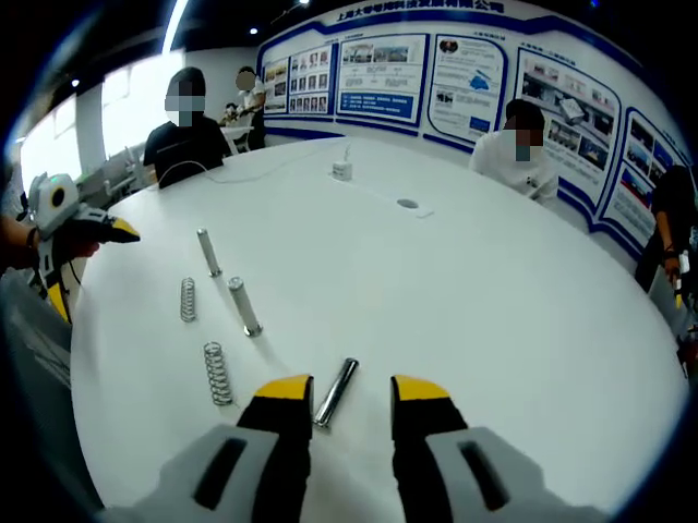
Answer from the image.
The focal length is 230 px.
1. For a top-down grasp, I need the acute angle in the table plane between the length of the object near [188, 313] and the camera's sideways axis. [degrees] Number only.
64
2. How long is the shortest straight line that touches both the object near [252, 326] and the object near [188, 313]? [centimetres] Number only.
6.3
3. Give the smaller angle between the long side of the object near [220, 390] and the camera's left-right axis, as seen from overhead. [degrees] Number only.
62
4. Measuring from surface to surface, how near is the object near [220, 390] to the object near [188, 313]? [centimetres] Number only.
3.8
